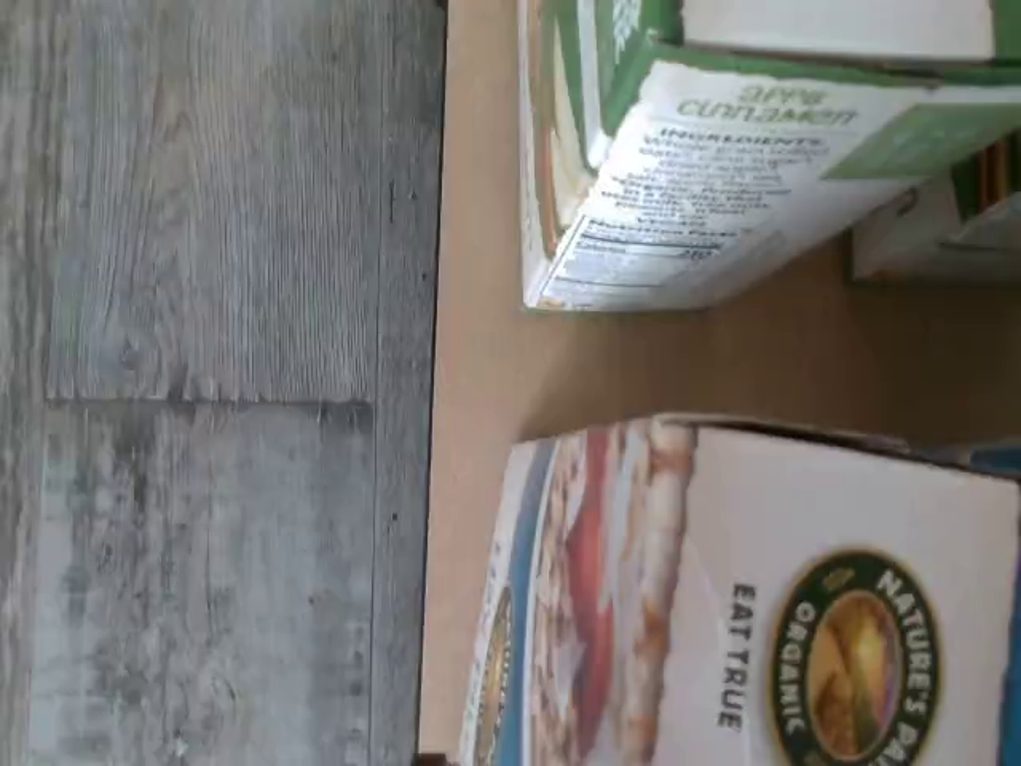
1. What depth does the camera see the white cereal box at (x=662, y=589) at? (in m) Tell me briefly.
The depth is 0.116 m.
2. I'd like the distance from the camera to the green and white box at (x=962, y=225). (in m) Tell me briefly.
The camera is 0.254 m from the green and white box at (x=962, y=225).
